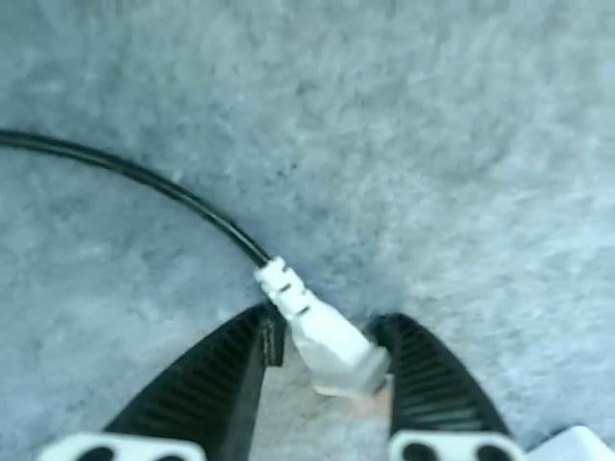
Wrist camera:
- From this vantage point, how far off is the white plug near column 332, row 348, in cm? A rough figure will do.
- 11 centimetres
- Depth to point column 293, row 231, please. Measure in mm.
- 118 millimetres
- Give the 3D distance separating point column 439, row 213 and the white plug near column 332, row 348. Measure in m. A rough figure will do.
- 0.05 metres
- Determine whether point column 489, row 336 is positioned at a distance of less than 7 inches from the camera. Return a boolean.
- true
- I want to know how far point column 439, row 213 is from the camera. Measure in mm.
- 117 millimetres
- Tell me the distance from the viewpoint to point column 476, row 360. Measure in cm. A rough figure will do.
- 14 centimetres
